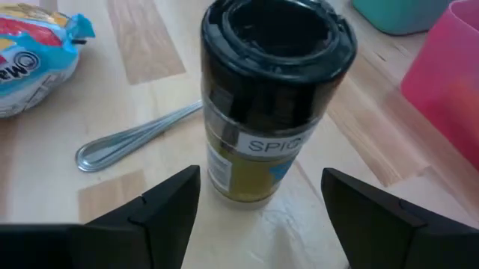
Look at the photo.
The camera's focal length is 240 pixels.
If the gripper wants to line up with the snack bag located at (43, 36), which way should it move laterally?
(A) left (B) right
(A) left

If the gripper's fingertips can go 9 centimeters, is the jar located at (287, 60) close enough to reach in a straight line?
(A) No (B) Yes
(B) Yes

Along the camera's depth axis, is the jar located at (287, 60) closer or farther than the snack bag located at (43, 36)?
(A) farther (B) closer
(B) closer

